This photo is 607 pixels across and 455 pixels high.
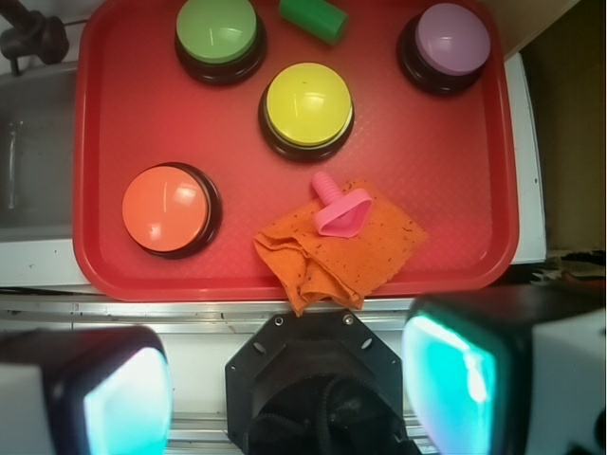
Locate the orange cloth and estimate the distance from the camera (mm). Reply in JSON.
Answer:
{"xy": [340, 248], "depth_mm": 255}

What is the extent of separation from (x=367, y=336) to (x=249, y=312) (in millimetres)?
105

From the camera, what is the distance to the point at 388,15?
304 millimetres

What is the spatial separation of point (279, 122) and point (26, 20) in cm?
24.8

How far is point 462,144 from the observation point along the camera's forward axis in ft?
0.979

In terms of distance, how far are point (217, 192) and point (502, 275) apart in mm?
283

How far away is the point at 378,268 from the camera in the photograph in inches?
10.15

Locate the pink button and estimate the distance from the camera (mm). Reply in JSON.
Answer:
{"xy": [451, 38], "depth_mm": 271}

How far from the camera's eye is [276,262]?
10.08 inches

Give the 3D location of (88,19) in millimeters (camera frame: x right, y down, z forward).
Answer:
(-199, -212, 286)

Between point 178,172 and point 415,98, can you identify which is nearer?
point 178,172

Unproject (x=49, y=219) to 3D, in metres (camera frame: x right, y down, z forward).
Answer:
(-0.228, -0.012, 0.286)

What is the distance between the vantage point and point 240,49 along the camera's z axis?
267 mm

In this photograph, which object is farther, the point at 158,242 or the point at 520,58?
the point at 520,58

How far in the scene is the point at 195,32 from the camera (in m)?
0.265

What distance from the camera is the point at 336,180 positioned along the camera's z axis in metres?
0.293

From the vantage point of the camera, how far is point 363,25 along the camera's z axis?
0.991ft

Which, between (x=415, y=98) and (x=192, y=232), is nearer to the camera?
(x=192, y=232)

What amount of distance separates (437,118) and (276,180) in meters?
0.169
